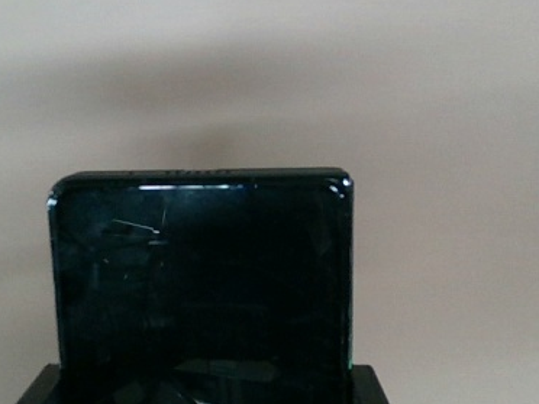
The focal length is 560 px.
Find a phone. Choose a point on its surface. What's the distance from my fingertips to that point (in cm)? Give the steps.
Where the fingertips would meet: at (208, 386), depth ≈ 16.4 cm
Phone: at (205, 280), depth ≈ 13.0 cm
Forward = object depth − fingertip depth = 13.0 − 16.4 = -3.4 cm
Right of the fingertips ≈ 0.1 cm
Down from the fingertips ≈ -3.8 cm
Distance = √(forward² + right² + down²) = √((-3.4)² + 0.1² + (-3.8)²) = 5.1 cm
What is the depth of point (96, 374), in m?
0.134
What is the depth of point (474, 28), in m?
0.281
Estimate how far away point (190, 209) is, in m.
0.128
